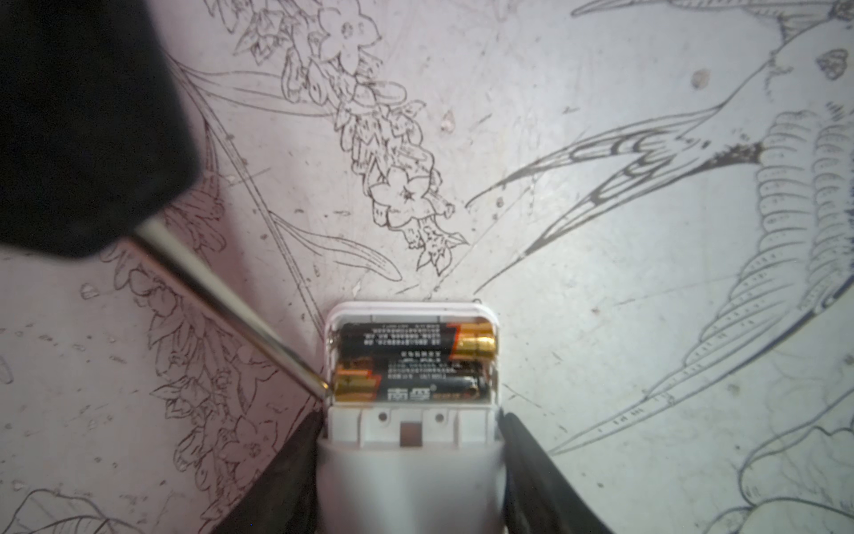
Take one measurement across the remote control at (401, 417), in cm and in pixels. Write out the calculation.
True span: about 4.8 cm
Opposite edges: (324, 417), (499, 417)
Span in pixels = 499 - 324 = 175 px
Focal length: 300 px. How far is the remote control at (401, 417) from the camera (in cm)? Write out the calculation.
Depth = focal length * true span / span in pixels = 300 * 4.8 / 175 = 8.2 cm
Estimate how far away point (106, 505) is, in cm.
10.4
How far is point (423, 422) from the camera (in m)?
0.083
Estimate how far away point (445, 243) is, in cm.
9.6
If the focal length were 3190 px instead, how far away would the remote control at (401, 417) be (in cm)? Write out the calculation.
Depth = focal length * true span / span in pixels = 3190 * 4.8 / 175 = 87.5 cm
